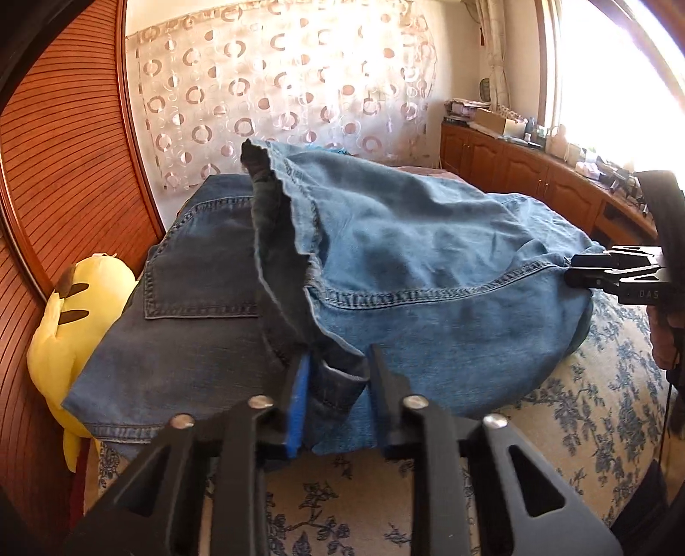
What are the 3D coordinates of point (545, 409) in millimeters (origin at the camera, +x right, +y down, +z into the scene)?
(152, 97, 133)

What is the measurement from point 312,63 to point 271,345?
1.995 meters

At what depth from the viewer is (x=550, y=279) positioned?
16.7 cm

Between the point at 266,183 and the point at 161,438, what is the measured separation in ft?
0.475

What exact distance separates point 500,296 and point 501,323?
0.90 inches

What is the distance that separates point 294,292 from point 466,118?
2.165m

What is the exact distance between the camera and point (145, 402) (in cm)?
10.2

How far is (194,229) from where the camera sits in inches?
8.41

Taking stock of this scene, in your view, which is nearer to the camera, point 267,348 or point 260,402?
point 260,402

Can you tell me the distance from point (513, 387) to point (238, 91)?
6.639ft

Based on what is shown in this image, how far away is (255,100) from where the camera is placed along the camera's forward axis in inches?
57.40

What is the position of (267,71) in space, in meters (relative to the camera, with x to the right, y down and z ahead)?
(-0.514, -1.426, 1.345)

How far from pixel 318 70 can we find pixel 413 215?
186.2 centimetres

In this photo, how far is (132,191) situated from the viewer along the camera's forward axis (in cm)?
75.2

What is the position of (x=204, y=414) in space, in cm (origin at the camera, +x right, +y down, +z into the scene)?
(-6.8, 6.7, 10.4)

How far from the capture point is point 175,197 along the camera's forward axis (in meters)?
1.714

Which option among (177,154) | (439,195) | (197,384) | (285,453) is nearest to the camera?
(285,453)

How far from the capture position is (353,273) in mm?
170

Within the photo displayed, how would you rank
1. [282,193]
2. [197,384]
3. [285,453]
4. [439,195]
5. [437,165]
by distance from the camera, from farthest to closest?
1. [437,165]
2. [439,195]
3. [282,193]
4. [197,384]
5. [285,453]

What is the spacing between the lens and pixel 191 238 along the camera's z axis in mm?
204

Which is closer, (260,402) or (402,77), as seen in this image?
(260,402)

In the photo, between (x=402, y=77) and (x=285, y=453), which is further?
(x=402, y=77)

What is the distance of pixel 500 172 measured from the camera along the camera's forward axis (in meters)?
1.427
